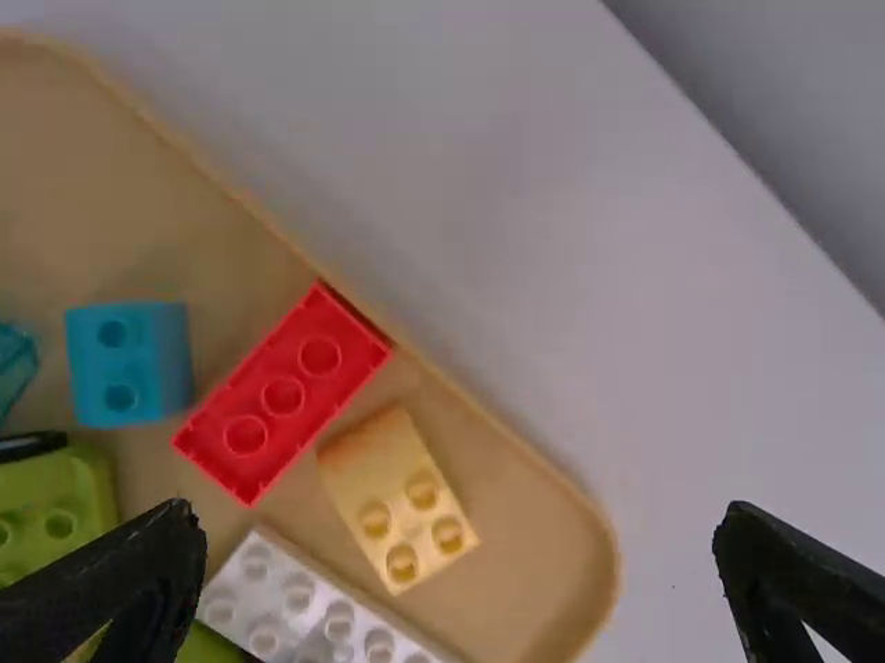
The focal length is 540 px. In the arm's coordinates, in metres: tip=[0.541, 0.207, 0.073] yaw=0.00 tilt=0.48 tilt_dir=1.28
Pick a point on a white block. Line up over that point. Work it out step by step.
White block: at (311, 608)
Going straight down, the gripper lands at: (420, 445)
Gap right in the picture ≈ -0.035 m
Gap up in the picture ≈ -0.053 m
Picture right, in the arm's axes = (cos(yaw), sin(yaw)) = (cos(0.00), sin(0.00)) = (1.000, 0.000)
Picture up, in the arm's axes = (-sin(yaw), cos(yaw)) = (0.000, 1.000)
Move = gap right × picture right + gap up × picture up = -0.035 × (1.000, 0.000) + (-0.053) × (0.000, 1.000) = (-0.035, -0.053) m
Target = tip + move = (0.541, 0.207) + (-0.035, -0.053) = (0.506, 0.154) m
Distance to move = √((-0.035)² + (-0.053)²) = 0.064 m
Lined up before the move (within 0.02 m)? 0.064 ≥ 0.02, so no
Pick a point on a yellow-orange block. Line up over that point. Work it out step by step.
Yellow-orange block: at (398, 502)
Going straight down, the gripper lands at: (420, 445)
Gap right in the picture ≈ -0.007 m
Gap up in the picture ≈ -0.018 m
Picture right, in the arm's axes = (cos(yaw), sin(yaw)) = (cos(0.00), sin(0.00)) = (1.000, 0.000)
Picture up, in the arm's axes = (-sin(yaw), cos(yaw)) = (0.000, 1.000)
Move = gap right × picture right + gap up × picture up = -0.007 × (1.000, 0.000) + (-0.018) × (0.000, 1.000) = (-0.007, -0.018) m
Target = tip + move = (0.541, 0.207) + (-0.007, -0.018) = (0.534, 0.189) m
Distance to move = √((-0.007)² + (-0.018)²) = 0.019 m
Lined up before the move (within 0.02 m)? 0.019 < 0.02, so yes
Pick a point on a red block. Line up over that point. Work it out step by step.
Red block: at (284, 394)
Going straight down, the gripper lands at: (420, 445)
Gap right in the picture ≈ -0.043 m
Gap up in the picture ≈ 0.017 m
Picture right, in the arm's axes = (cos(yaw), sin(yaw)) = (cos(0.00), sin(0.00)) = (1.000, 0.000)
Picture up, in the arm's axes = (-sin(yaw), cos(yaw)) = (0.000, 1.000)
Move = gap right × picture right + gap up × picture up = -0.043 × (1.000, 0.000) + 0.017 × (0.000, 1.000) = (-0.043, 0.017) m
Target = tip + move = (0.541, 0.207) + (-0.043, 0.017) = (0.498, 0.224) m
Distance to move = √((-0.043)² + 0.017²) = 0.046 m
Lined up before the move (within 0.02 m)? 0.046 ≥ 0.02, so no
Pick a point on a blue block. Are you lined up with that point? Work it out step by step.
Blue block: at (129, 362)
Going straight down, the gripper lands at: (420, 445)
Gap right in the picture ≈ -0.080 m
Gap up in the picture ≈ 0.028 m
Picture right, in the arm's axes = (cos(yaw), sin(yaw)) = (cos(0.00), sin(0.00)) = (1.000, 0.000)
Picture up, in the arm's axes = (-sin(yaw), cos(yaw)) = (0.000, 1.000)
Move = gap right × picture right + gap up × picture up = -0.080 × (1.000, 0.000) + 0.028 × (0.000, 1.000) = (-0.080, 0.028) m
Target = tip + move = (0.541, 0.207) + (-0.080, 0.028) = (0.461, 0.235) m
Distance to move = √((-0.080)² + 0.028²) = 0.085 m
Lined up (within 0.02 m)? 0.085 ≥ 0.02, so no
